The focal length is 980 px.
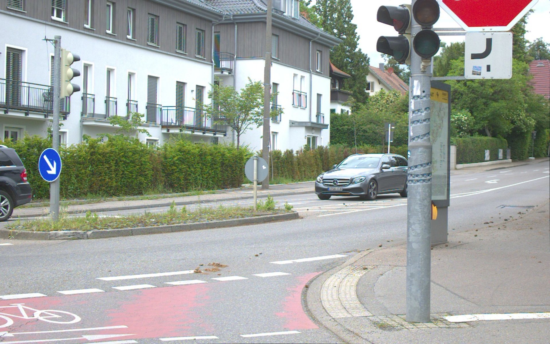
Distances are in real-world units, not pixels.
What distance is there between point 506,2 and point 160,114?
40.3m

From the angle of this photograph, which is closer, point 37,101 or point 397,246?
point 397,246

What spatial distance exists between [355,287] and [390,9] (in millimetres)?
3921

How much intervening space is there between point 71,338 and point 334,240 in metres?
9.69

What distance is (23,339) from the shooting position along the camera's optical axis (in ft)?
26.5

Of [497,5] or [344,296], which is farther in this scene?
[344,296]

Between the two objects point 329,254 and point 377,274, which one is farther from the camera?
point 329,254

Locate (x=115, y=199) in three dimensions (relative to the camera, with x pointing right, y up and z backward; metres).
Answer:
(-5.19, -1.00, -32.34)

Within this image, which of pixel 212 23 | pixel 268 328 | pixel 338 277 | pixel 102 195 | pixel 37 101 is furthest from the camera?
pixel 212 23

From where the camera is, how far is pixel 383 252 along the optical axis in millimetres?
14567

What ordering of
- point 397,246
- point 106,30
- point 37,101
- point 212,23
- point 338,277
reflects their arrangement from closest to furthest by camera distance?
point 338,277 < point 397,246 < point 37,101 < point 106,30 < point 212,23

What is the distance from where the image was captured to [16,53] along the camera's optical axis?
3812cm

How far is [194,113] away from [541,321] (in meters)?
43.1

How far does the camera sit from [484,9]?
882 centimetres

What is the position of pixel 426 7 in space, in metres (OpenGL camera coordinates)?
(1.37, 1.43, -8.76)

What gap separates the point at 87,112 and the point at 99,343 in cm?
3528

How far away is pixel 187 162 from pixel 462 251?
22.6 m

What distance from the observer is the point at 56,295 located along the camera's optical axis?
10.5 metres

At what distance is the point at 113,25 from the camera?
145 ft

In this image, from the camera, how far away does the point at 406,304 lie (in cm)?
1021

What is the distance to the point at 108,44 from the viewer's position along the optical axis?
1728 inches

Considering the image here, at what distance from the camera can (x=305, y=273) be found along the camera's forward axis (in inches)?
506

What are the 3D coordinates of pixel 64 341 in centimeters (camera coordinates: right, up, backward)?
(-171, -141, -804)
